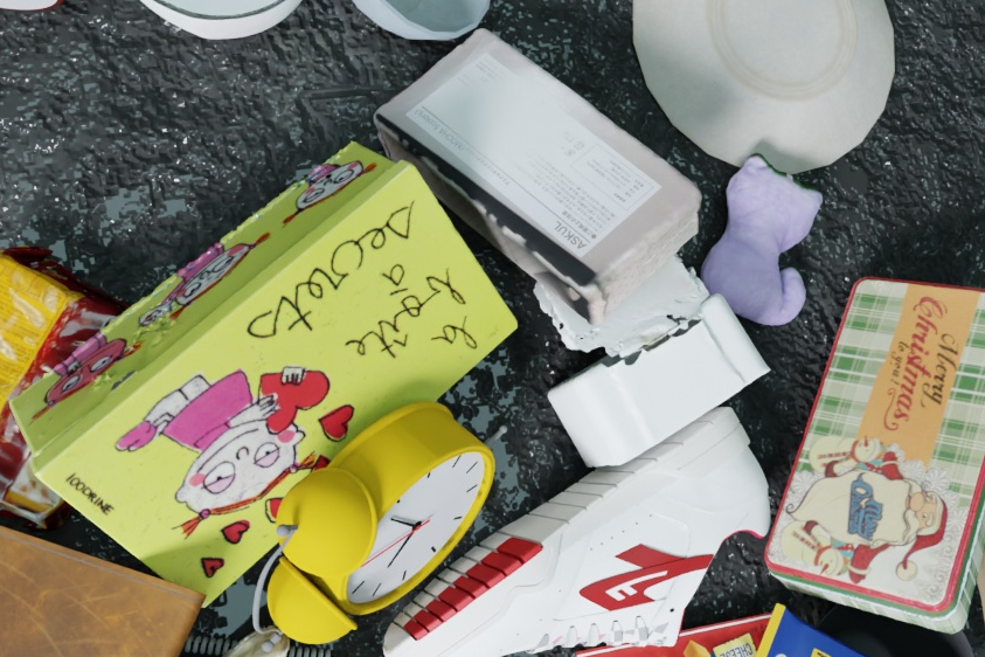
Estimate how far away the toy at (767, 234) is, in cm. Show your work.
Edges: (786, 175), (742, 318)
Physical span ~ 9.5 cm
Span in the image = sqrt((786 - 742)**2 + (318 - 175)**2) = 150 px
Focal length ~ 1070 px
Distance from the camera = focal length * physical span / span in the image = 1070 * 9.5 / 150 = 67.8 cm
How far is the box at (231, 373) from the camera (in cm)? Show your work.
Edges: (87, 520), (451, 219)
Physical span ~ 24.2 cm
Span in the image = sqrt((451 - 87)**2 + (520 - 219)**2) = 472 px
Distance from the camera = focal length * physical span / span in the image = 1070 * 24.2 / 472 = 54.9 cm
